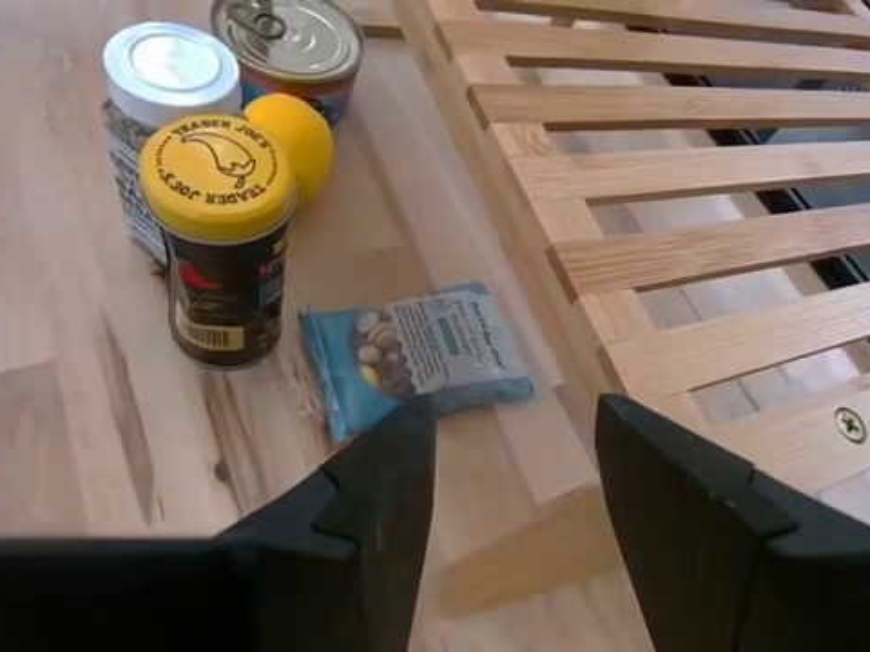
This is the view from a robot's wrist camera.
After mirroring the image horizontally, which of the two has the smaller x coordinate, the white-lidded jar at pixel 173,69 or the blue packet at pixel 426,345?
a. the blue packet
b. the white-lidded jar

a. the blue packet

In the camera image, which way should you not move to go from the white-lidded jar at pixel 173,69 toward the blue packet at pixel 426,345, right or left?
a. left
b. right

a. left

If the items were listed from top to bottom as they appear in the image, would the blue packet at pixel 426,345 come before the yellow-lidded jar at pixel 212,162?
a. yes
b. no

b. no

To spot the yellow-lidded jar at pixel 212,162 near the beginning of an edge-to-edge sweep of the photo, should the sweep begin at the right or left edge?
a. left
b. right

a. left

After applying np.flipud to the image, which would appear lower, the blue packet at pixel 426,345 or the white-lidded jar at pixel 173,69?
a. the white-lidded jar
b. the blue packet

a. the white-lidded jar

